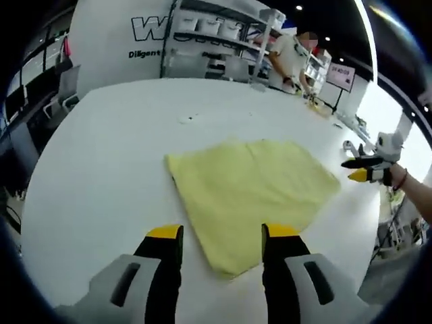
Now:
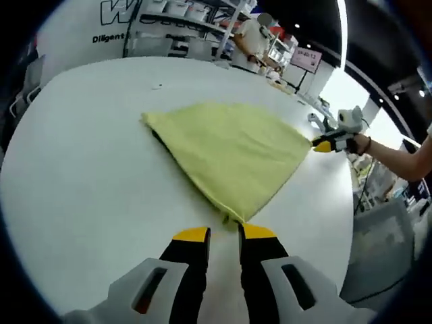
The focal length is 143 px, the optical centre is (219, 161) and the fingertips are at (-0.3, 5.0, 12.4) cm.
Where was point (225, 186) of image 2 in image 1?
[232, 246]
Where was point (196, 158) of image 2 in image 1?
[208, 214]
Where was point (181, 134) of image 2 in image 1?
[198, 183]
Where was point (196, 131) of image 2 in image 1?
[214, 180]
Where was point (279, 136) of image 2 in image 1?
[305, 177]
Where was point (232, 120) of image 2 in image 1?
[256, 163]
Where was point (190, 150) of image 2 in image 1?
[203, 202]
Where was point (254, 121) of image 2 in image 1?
[283, 163]
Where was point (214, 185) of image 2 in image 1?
[219, 244]
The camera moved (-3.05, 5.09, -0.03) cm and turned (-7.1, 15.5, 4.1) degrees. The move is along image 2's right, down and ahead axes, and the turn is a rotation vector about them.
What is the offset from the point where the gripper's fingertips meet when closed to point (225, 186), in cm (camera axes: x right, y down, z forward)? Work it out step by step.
Same point in image 1: (232, 246)
Lens distortion: too large to triangulate
Depth by eye ≈ 16.0 cm
Right of the camera = (x - centre x) · depth / focal length = (225 - 219) · 16.0 / 143 = 0.7 cm
Down from the camera = (y - centre y) · depth / focal length = (186 - 161) · 16.0 / 143 = 2.8 cm
Offset = (right, down, depth) - fingertips = (0.7, 2.8, 16.0) - (-0.3, 5.0, 12.4) = (1.0, -2.2, 3.6) cm
Between the fingers? no
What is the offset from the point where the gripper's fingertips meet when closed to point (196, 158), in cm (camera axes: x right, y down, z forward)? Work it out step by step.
Same point in image 1: (208, 214)
Lens distortion: small
Without the rotation = (208, 214) rotated by (7.1, -15.5, -4.1) degrees = (172, 199)
Parallax in y = 199 - 158 = 41 px
Pixels from centre = 199 - 161 = 38 px
Depth = (focal length · move down - pixels from centre · move ahead) / parallax = (143 · 5.09 - 38 · (-0.03)) / 41 = (727.87 - (-1.14)) / 41 = 729.01 / 41 = 17.8 cm
Right of the camera = (x - centre x) · depth / focal length = (196 - 219) · 17.8 / 143 = -2.9 cm
Down from the camera = (y - centre y) · depth / focal length = (158 - 161) · 17.8 / 143 = -0.4 cm
Offset = (right, down, depth) - fingertips = (-2.9, -0.4, 17.8) - (-0.3, 5.0, 12.4) = (-2.6, -5.4, 5.4) cm
Between the fingers? no
